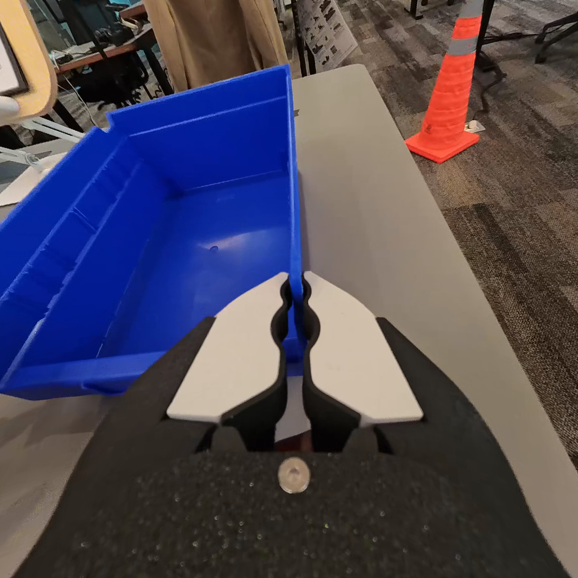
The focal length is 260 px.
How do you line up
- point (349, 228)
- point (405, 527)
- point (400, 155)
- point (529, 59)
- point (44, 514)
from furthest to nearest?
point (529, 59)
point (400, 155)
point (349, 228)
point (44, 514)
point (405, 527)

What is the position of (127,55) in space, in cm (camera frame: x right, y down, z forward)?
(-116.8, -169.6, 198.1)

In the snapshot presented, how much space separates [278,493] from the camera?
0.046 meters

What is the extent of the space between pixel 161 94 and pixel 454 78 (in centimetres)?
285.1

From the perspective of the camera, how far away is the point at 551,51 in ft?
6.189

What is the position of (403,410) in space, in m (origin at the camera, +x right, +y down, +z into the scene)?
(0.029, 0.030, 0.063)

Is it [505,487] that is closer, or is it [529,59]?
[505,487]

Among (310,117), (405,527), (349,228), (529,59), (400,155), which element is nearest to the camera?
(405,527)

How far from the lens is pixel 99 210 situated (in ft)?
0.865

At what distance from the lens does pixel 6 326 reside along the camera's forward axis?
0.179 meters

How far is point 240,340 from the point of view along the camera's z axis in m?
0.085

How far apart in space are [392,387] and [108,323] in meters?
0.265

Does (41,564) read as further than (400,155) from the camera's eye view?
No

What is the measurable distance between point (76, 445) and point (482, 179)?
1702 mm

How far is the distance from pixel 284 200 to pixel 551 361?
988 millimetres

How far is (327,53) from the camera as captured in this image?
1.867 m

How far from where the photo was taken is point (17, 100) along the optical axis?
1.128ft

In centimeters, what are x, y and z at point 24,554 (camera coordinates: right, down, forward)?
(-15.8, 15.9, 15.8)

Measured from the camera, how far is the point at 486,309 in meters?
0.180

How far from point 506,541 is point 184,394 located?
6.9cm

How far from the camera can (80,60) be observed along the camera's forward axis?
5.932 feet

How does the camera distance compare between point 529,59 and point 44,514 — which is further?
point 529,59

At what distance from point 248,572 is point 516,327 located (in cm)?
112.3
